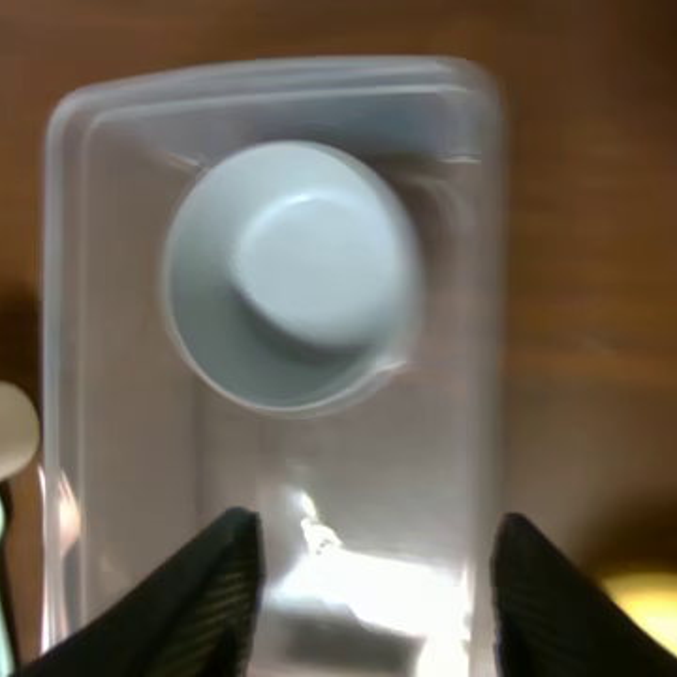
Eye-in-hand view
The left/right displacement of the white bowl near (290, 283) relative to the tool tip is 0.04 metres to the left.
The container near (365, 476) lies roughly 0.25 metres from the fingertips.
Projected onto the approach axis, the distance from the fingertips to the white bowl comes to 0.22 metres.
